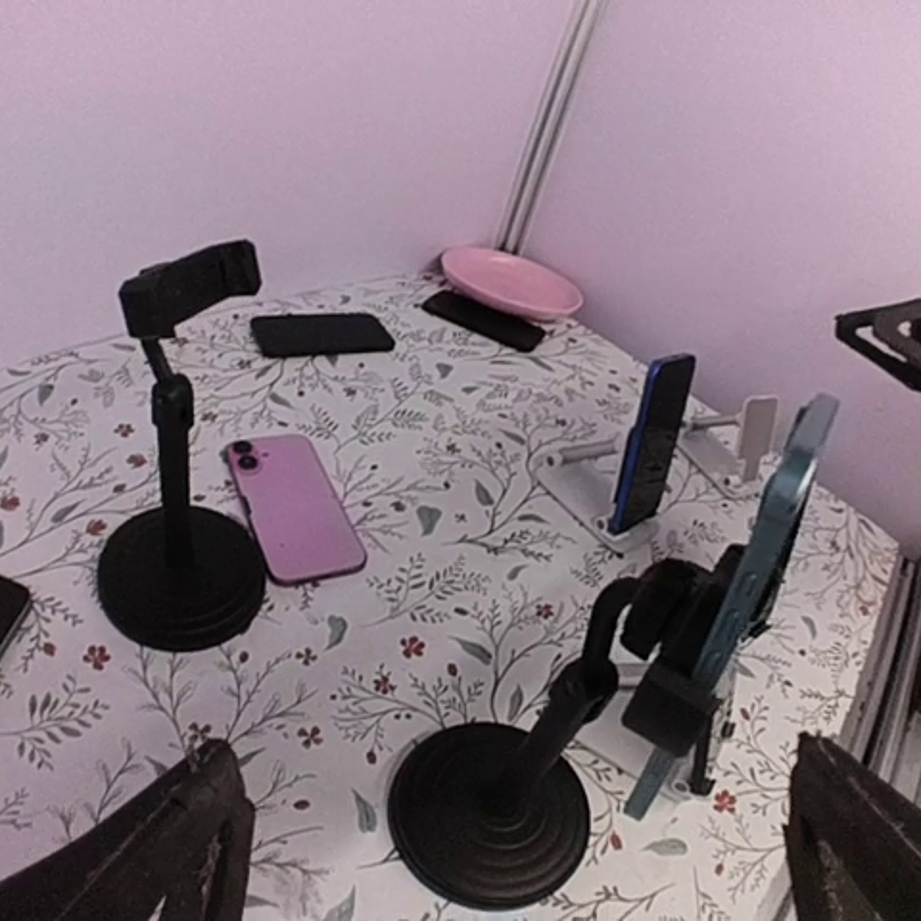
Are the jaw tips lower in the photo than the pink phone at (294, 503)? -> Yes.
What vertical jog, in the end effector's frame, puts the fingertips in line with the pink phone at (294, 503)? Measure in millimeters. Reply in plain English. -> The up/down offset of the pink phone at (294, 503) from the tool axis, in gripper coordinates, is 142 millimeters down.
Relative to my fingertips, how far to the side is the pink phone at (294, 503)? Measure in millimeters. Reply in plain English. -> Taken left-right from the claw, the pink phone at (294, 503) is located 161 millimeters left.
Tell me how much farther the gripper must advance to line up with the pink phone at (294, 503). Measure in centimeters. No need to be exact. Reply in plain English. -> Only counting the approach direction, the pink phone at (294, 503) is forward of the fingertip plane by 33 centimeters.
